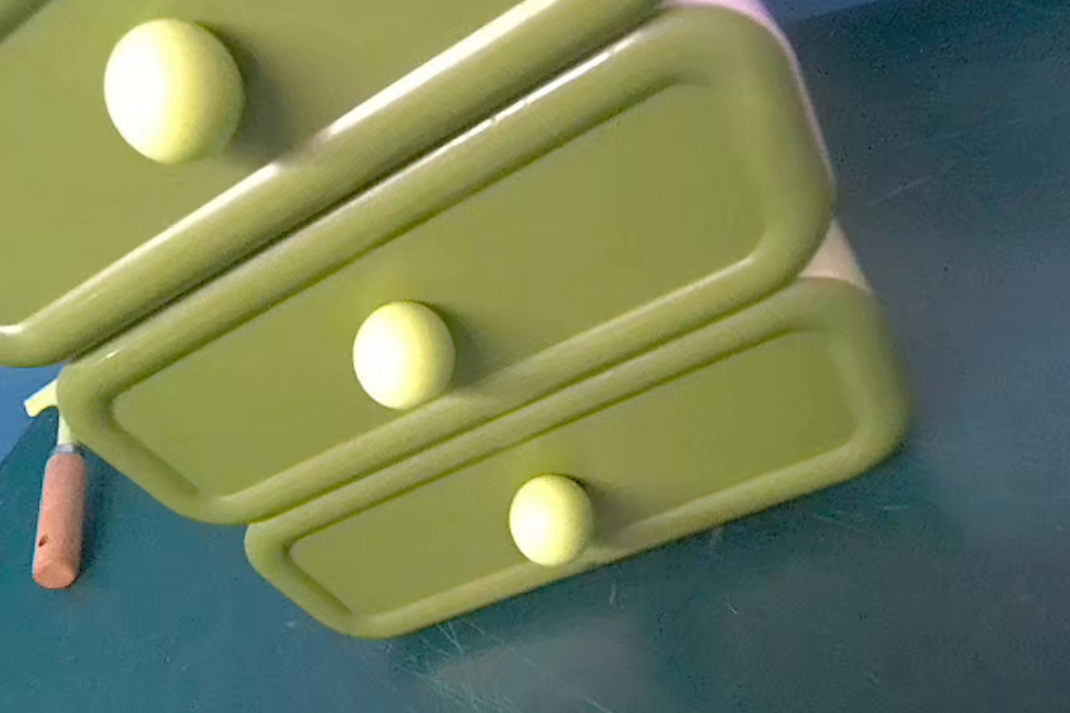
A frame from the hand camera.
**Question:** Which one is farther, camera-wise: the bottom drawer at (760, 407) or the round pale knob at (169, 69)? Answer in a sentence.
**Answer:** Of the pair the bottom drawer at (760, 407) and the round pale knob at (169, 69), the one farther out is the bottom drawer.

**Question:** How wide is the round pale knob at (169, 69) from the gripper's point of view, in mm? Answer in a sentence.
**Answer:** Side to side, the width of the round pale knob at (169, 69) is about 24 mm.

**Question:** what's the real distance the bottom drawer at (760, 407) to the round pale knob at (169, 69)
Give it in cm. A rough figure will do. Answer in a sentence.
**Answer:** distance from the bottom drawer at (760, 407) to the round pale knob at (169, 69) is roughly 16 cm

